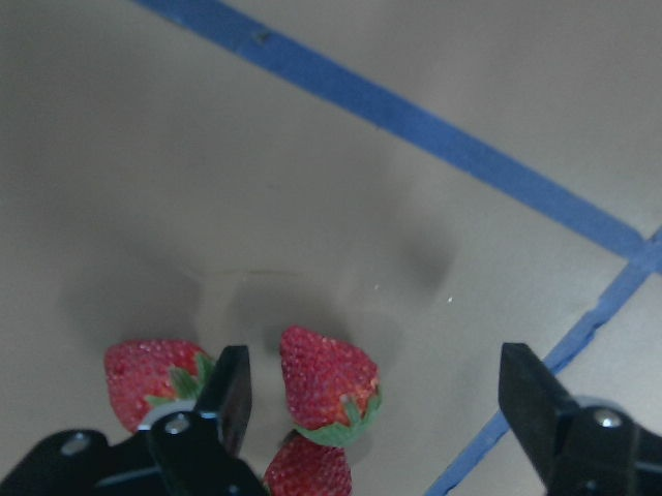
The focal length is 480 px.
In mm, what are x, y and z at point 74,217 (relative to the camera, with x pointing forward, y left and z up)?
(144, 79, 9)

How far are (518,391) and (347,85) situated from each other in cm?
9.6

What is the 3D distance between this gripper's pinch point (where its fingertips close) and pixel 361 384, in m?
0.016

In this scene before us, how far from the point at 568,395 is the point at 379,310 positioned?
0.064 m

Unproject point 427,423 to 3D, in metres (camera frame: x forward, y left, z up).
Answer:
(0.186, -0.034, -0.068)

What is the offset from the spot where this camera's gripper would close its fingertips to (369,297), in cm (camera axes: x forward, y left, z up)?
(0.1, 0.1, 2.2)

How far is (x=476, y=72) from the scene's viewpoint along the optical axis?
0.131 metres

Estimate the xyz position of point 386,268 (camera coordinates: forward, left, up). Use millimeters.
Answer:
(156, -15, -7)

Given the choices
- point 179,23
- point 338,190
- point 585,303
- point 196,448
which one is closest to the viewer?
point 196,448

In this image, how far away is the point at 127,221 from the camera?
0.145 metres

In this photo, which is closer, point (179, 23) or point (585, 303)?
point (179, 23)

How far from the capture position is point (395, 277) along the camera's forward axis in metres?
0.158

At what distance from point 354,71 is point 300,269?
0.062 meters

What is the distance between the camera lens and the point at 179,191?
0.142 metres

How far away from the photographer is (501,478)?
20.2cm

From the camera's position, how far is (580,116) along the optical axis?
0.137 meters

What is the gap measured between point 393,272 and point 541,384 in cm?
5.6

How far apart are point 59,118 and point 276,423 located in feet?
0.412

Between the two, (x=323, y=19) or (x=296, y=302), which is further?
(x=296, y=302)

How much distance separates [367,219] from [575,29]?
0.076m

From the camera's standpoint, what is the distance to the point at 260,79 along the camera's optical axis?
0.129 m

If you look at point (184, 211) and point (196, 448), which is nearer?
point (196, 448)

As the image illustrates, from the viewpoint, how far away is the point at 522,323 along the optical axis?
16.8 centimetres

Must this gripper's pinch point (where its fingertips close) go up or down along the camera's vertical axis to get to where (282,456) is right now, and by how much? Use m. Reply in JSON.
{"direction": "down", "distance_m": 0.036}

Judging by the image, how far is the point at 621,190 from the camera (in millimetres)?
148

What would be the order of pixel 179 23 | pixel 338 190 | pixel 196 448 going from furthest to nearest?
pixel 338 190, pixel 179 23, pixel 196 448

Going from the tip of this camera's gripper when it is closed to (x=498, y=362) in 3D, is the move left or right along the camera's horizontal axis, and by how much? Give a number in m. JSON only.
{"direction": "right", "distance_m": 0.046}
